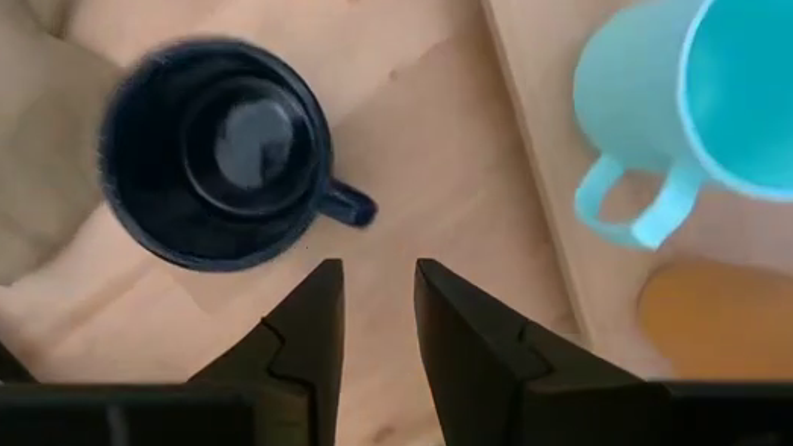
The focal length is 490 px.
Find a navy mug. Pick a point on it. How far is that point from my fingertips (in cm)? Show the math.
Where the fingertips would meet: at (381, 284), depth ~ 11.0 cm
Navy mug: at (214, 153), depth ~ 26.8 cm
Forward = object depth - fingertip depth = 26.8 - 11.0 = 15.8 cm
Right of the fingertips ~ -7.6 cm
Down from the fingertips ~ -4.4 cm
Straight-line distance = sqrt(forward**2 + right**2 + down**2) = sqrt(15.8**2 + (-7.6)**2 + (-4.4)**2) = 18.1 cm
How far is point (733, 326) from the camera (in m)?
0.197
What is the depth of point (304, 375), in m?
0.060
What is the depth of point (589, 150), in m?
0.254
